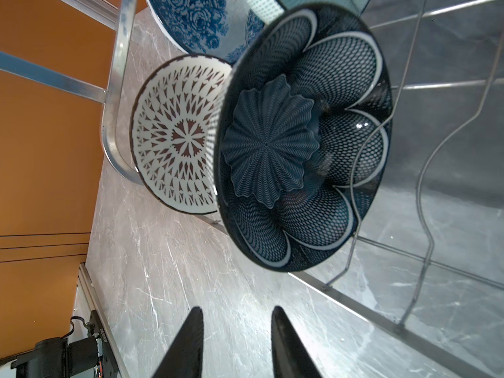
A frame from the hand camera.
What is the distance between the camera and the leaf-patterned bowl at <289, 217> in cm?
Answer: 14.2
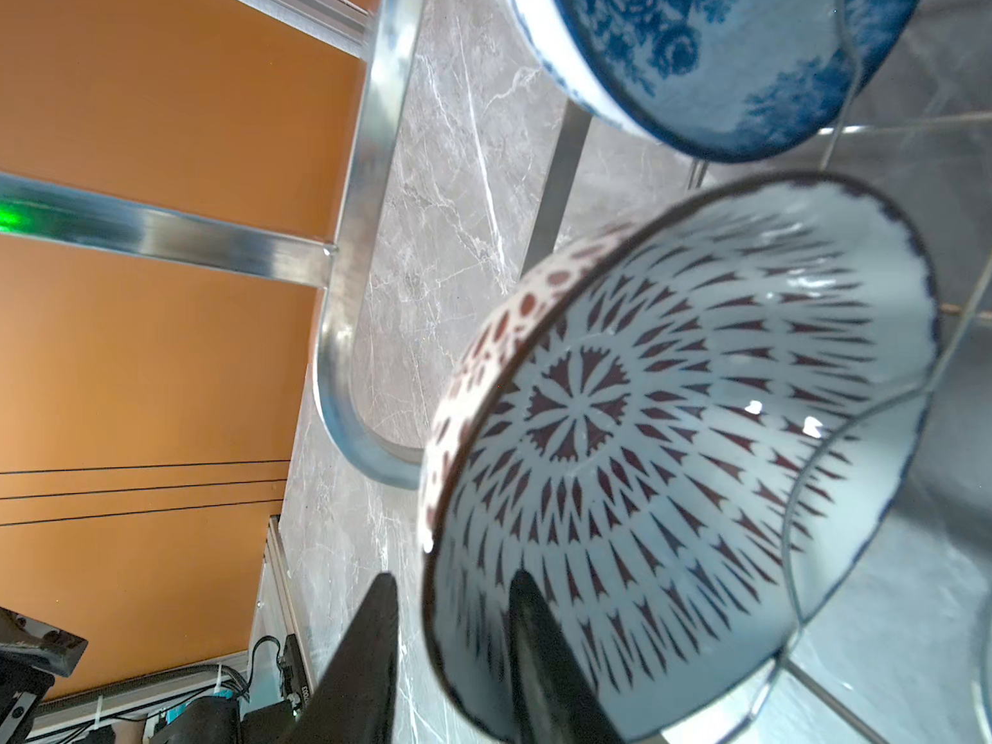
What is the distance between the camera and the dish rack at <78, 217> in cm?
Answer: 9.6
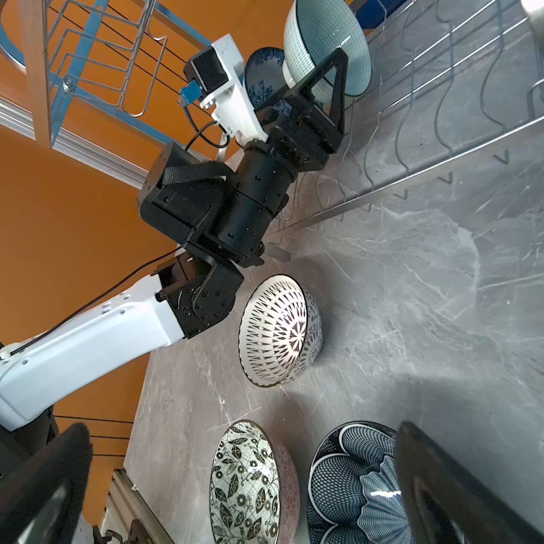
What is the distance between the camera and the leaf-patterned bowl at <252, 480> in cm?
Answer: 34.5
